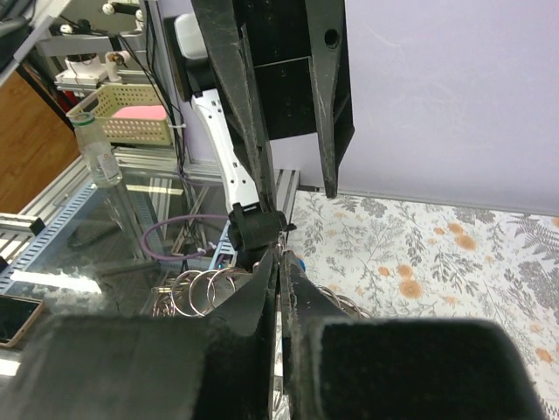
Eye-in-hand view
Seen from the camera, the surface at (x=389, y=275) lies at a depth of 63 centimetres.
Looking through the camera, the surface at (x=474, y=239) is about 69 centimetres away.
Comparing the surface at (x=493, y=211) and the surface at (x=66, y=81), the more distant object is the surface at (x=66, y=81).
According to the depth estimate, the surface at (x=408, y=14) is 60 centimetres from the camera.
